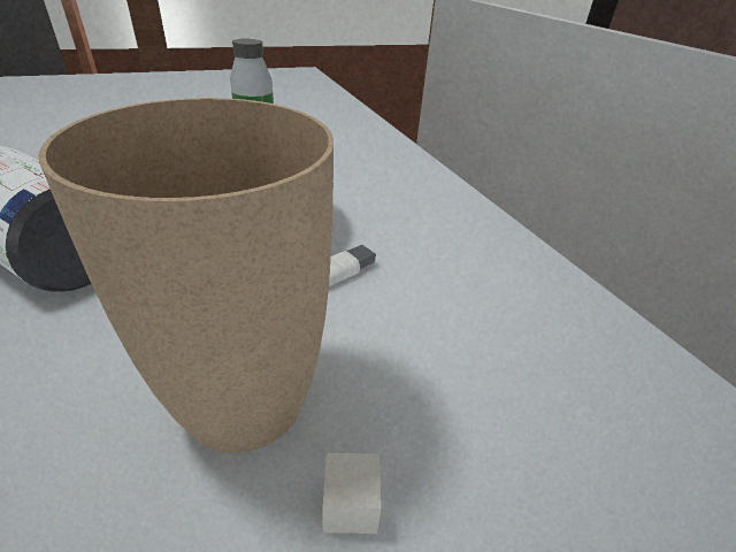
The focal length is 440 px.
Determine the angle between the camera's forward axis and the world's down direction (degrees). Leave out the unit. 53
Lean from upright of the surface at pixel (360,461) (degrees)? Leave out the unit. 90
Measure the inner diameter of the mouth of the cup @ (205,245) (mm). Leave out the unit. 90
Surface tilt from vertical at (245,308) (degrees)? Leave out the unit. 1
